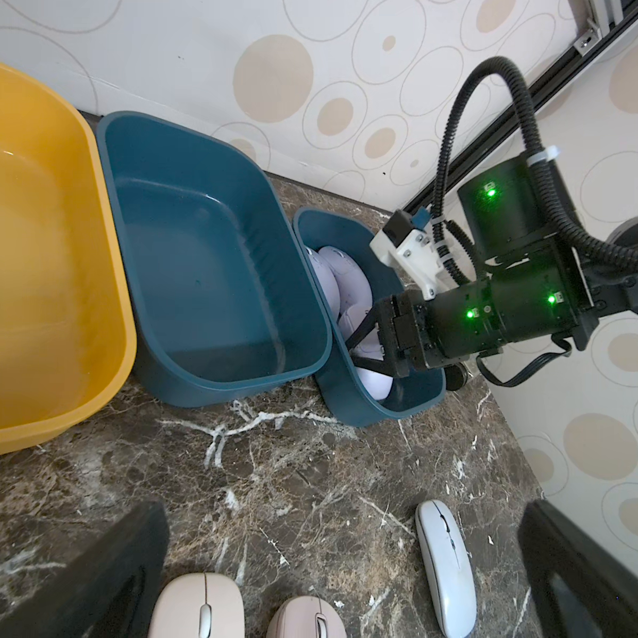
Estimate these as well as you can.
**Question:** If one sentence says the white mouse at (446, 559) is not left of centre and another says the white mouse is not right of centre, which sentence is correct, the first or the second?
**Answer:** the first

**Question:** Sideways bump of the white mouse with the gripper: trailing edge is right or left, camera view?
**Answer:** left

